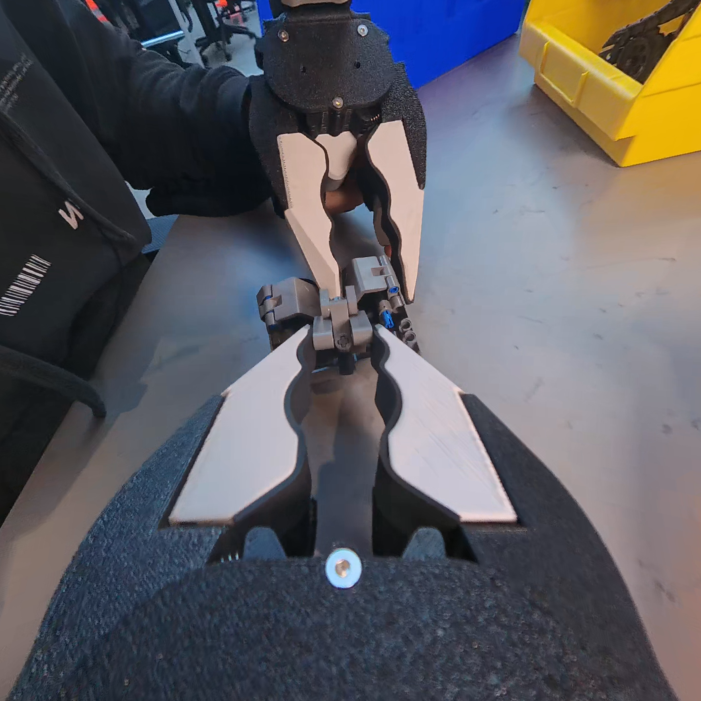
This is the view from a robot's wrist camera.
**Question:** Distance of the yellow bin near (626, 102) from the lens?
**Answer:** 8.6 inches

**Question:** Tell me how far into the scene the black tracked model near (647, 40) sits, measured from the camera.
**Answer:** 10.7 inches

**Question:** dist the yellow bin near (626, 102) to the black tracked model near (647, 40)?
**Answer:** 4.8 inches

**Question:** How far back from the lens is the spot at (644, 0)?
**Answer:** 12.5 inches

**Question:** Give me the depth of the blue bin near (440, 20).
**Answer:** 14.7 inches

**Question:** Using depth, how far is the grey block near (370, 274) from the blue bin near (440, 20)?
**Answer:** 15.5 inches

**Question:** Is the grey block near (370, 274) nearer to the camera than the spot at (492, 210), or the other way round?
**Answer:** the grey block near (370, 274)

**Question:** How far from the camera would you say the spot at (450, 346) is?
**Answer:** 7.7 inches

